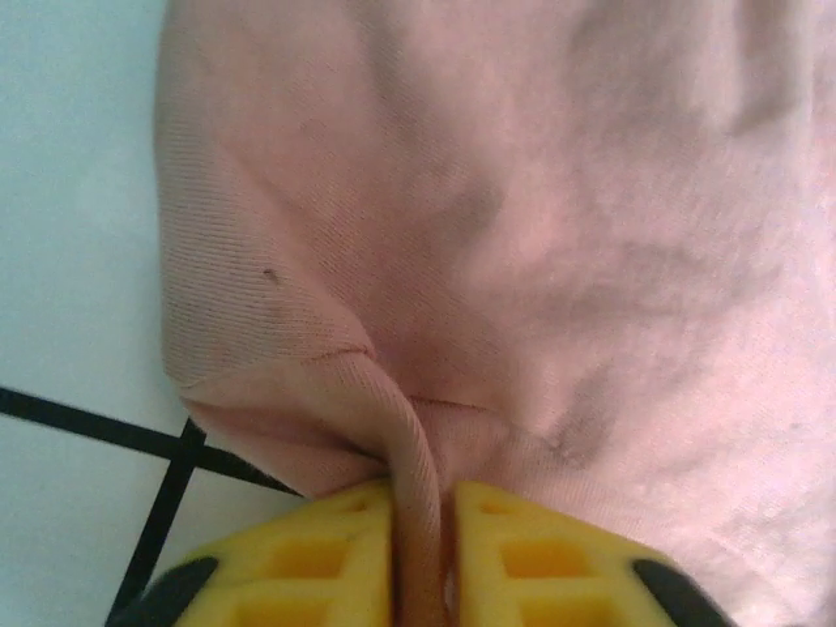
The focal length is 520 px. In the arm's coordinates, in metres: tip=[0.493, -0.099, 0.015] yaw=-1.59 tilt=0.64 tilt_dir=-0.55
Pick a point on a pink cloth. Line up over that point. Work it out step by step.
Pink cloth: pixel (510, 244)
Where the gripper would land: (423, 504)
Offset right in the picture: about 0.020 m
Offset up in the picture: about 0.049 m
Picture right, in the arm's axes = (cos(yaw), sin(yaw)) = (cos(-1.59), sin(-1.59)) = (-0.019, -1.000)
Picture up, in the arm's axes = (-sin(yaw), cos(yaw)) = (1.000, -0.019)
Move = offset right * picture right + offset up * picture up = 0.020 * (-0.019, -1.000) + 0.049 * (1.000, -0.019) = (0.049, -0.021) m
Target = tip + move = (0.493, -0.099) + (0.049, -0.021) = (0.542, -0.120) m
Distance to move = sqrt(0.049^2 + (-0.021)^2) = 0.053 m
Lined up to begin with (within 0.02 m)? 0.053 >= 0.02, so no
